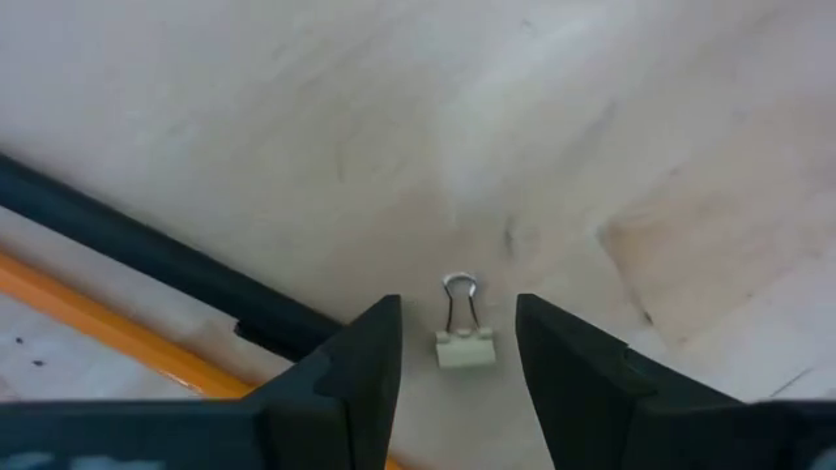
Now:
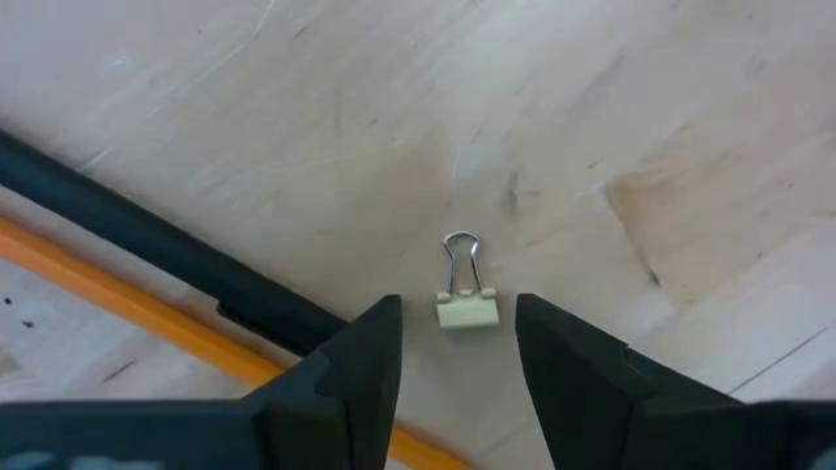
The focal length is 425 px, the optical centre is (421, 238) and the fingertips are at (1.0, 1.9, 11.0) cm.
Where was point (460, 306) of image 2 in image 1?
[458, 347]
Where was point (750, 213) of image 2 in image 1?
[737, 256]
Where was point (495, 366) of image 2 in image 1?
[492, 404]
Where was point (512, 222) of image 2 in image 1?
[509, 263]
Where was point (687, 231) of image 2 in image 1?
[678, 272]
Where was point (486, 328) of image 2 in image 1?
[484, 368]
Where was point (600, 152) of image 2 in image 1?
[592, 196]
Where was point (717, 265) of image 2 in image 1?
[708, 305]
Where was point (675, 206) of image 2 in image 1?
[665, 249]
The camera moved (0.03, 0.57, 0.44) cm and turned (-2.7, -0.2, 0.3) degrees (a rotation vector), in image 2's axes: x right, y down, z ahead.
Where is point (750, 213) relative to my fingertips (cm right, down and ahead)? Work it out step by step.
Match in image 1: (737, 256)
Lens distortion: small, but the parallax is too slight for a reliable depth
Depth by eye ≈ 11.8 cm
Right of the camera ≈ 9.3 cm
Down from the camera ≈ -0.7 cm
From the fingertips = (right, down, depth) − fingertips = (9.3, -0.7, 11.8) − (1.0, 1.9, 11.0) = (8.3, -2.6, 0.8) cm
If I closed now, would that point be between the fingertips? no
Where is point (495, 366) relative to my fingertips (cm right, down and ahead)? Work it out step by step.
Match in image 1: (492, 404)
Lens distortion: small
Without the rotation = (492, 404) rotated by (2.7, 0.2, -0.3) degrees = (493, 381)
Disparity in y = 381 − 366 = 15 px
Pixels from centre = 381 − 238 = 143 px
Depth = (focal length × move down − pixels from centre × move ahead) / disparity = (425 × 0.57 − 143 × 0.44) / 15 = (242.25 − 62.92) / 15 = 179.33 / 15 = 12.0 cm
Right of the camera = (x − centre x) × depth / focal length = (495 − 421) × 12.0 / 425 = 2.1 cm
Down from the camera = (y − centre y) × depth / focal length = (366 − 238) × 12.0 / 425 = 3.6 cm
From the fingertips = (right, down, depth) − fingertips = (2.1, 3.6, 12.0) − (1.0, 1.9, 11.0) = (1.1, 1.7, 1.0) cm
If I closed now, would that point be between the fingertips? no
